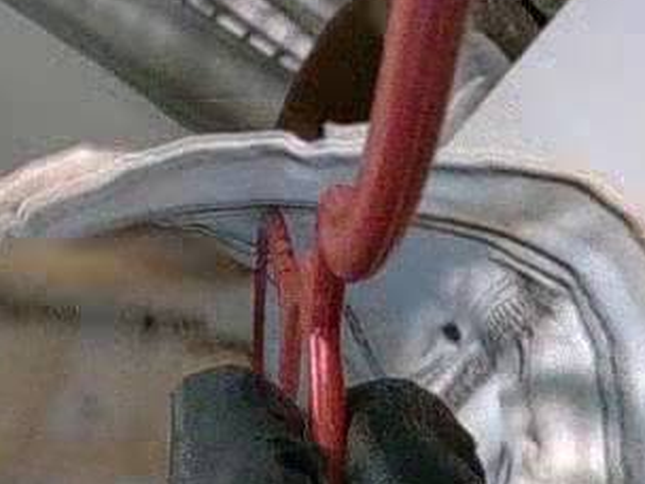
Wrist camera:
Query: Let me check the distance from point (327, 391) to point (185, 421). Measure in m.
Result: 0.014 meters
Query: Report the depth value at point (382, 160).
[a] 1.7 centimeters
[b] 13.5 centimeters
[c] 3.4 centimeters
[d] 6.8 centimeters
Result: [d] 6.8 centimeters
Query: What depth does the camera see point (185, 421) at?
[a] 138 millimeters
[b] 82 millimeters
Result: [b] 82 millimeters
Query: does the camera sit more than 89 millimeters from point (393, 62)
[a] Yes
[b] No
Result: [b] No
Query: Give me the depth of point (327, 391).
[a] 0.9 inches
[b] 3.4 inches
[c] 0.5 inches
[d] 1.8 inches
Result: [b] 3.4 inches
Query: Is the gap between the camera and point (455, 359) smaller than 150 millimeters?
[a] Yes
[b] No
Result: [b] No
